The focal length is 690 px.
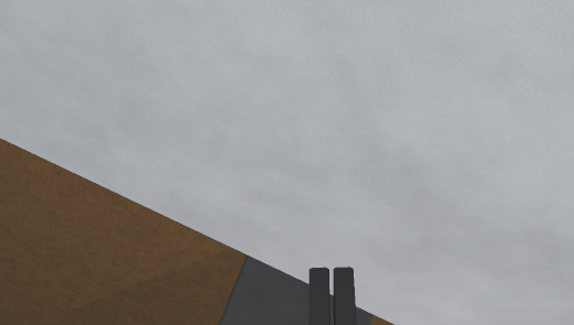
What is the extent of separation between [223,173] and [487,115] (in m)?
0.121

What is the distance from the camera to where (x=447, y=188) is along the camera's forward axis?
10.06 inches

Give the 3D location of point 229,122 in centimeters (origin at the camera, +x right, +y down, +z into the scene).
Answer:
(-2.2, -1.5, 26.6)

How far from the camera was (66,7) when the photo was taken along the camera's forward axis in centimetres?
24.4

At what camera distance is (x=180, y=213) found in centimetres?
33.5

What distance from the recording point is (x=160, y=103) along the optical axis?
0.887 ft

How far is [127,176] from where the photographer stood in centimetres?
32.3

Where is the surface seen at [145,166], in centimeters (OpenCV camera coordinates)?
(-6.3, 0.2, 31.1)

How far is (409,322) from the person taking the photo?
35.0 centimetres

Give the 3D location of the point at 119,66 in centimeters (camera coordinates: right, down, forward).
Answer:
(-6.3, -3.6, 26.1)

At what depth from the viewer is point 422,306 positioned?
0.333m

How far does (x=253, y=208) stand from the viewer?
31.0cm

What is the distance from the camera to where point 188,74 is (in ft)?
0.825
